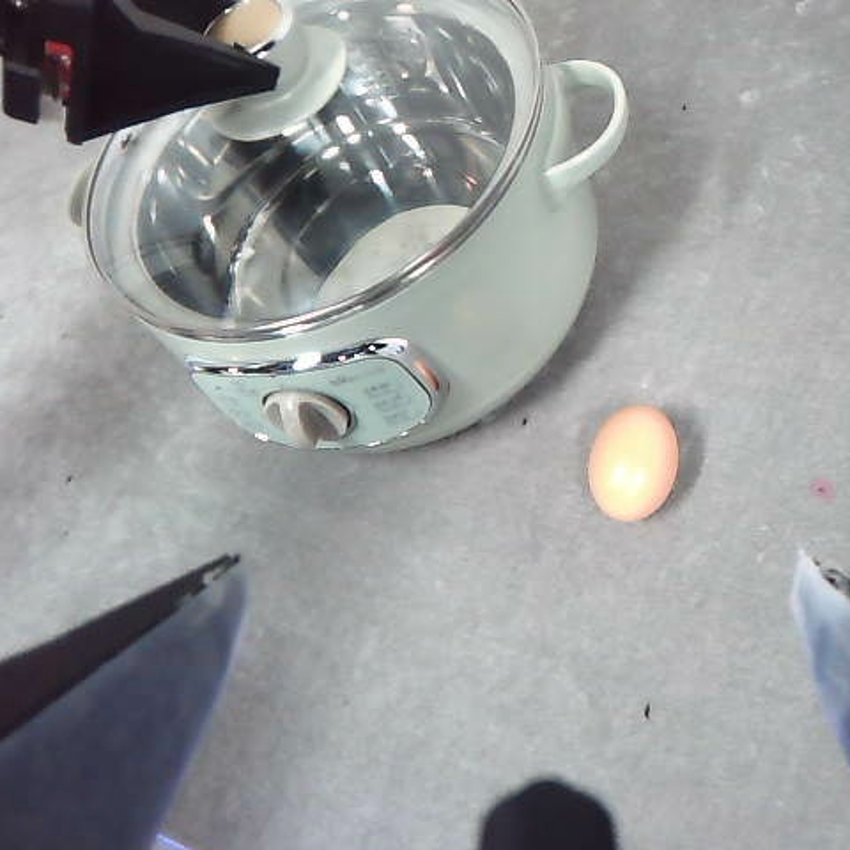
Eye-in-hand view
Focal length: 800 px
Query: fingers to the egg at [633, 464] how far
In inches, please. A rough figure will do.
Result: 10
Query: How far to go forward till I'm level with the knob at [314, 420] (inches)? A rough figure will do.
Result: 9
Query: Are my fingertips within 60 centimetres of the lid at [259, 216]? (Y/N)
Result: Y
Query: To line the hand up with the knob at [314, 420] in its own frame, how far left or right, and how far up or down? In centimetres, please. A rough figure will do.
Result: 10 left and 6 down
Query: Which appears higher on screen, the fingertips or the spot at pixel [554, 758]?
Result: the fingertips
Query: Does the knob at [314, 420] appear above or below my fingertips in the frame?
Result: above
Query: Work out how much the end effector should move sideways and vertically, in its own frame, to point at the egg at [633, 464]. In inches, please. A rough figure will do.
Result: 2 right and 3 down
